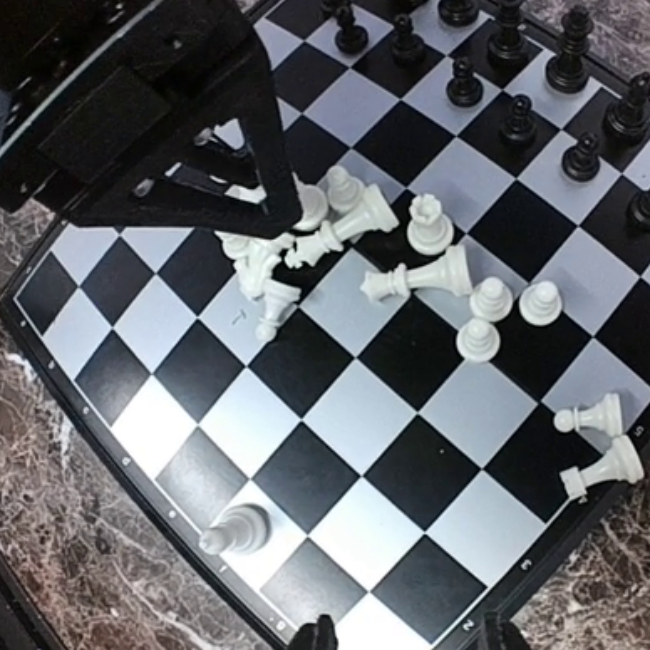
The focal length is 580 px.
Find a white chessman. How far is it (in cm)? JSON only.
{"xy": [448, 275], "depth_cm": 20.3}
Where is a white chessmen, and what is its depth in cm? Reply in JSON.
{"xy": [429, 233], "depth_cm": 21.2}
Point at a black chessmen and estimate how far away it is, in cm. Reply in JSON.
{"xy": [567, 74], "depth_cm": 21.7}
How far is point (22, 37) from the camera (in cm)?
9.2
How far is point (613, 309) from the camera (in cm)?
20.9
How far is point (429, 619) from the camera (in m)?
0.200
